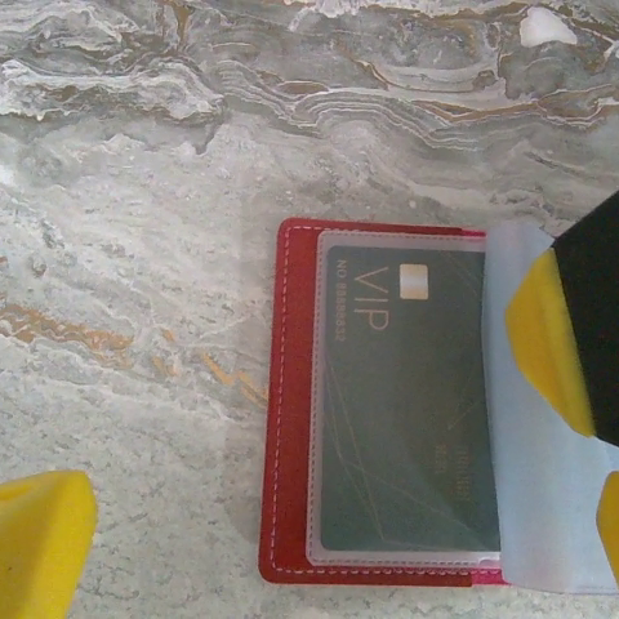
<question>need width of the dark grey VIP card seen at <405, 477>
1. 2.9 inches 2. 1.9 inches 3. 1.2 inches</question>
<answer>2</answer>
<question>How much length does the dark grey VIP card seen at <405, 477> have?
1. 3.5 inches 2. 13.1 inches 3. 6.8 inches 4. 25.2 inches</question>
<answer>1</answer>
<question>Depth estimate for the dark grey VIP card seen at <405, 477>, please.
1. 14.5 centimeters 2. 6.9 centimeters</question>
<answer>1</answer>
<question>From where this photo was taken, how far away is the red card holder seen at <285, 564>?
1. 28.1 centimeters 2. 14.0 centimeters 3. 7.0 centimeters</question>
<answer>2</answer>
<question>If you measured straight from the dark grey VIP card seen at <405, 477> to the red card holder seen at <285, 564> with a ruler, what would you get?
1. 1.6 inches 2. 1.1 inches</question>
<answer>1</answer>
